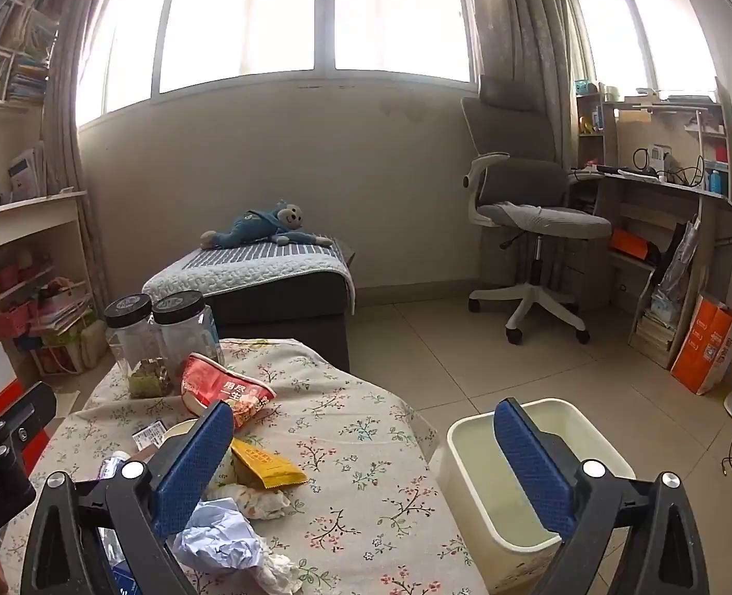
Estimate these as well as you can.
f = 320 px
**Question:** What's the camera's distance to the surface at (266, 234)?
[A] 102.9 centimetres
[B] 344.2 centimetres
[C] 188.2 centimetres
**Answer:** A

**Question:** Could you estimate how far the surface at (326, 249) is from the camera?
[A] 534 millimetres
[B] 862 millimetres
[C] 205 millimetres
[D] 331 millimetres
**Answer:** B

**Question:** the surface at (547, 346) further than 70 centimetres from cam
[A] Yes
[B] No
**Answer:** A

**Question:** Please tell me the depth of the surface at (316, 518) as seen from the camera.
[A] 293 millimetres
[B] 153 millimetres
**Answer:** A

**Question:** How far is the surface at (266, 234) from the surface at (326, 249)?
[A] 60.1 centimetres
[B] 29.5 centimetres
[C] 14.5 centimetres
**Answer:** B

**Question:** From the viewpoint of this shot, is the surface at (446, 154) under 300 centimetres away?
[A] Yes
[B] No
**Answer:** A

